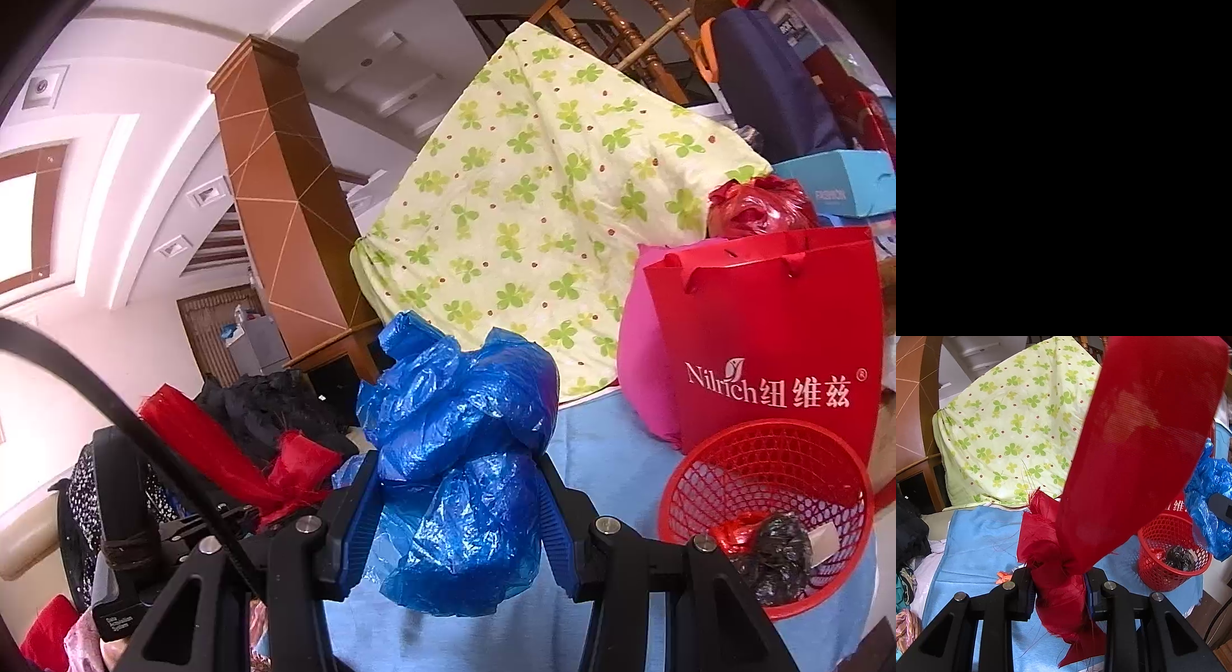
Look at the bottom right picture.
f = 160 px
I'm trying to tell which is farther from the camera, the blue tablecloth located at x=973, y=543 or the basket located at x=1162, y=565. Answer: the blue tablecloth
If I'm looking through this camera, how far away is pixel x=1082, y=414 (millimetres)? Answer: 827mm
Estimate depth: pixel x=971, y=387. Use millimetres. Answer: 819mm
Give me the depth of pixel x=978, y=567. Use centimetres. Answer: 48.8cm
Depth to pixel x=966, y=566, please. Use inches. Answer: 19.5in
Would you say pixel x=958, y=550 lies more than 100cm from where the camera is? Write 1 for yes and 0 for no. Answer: 0
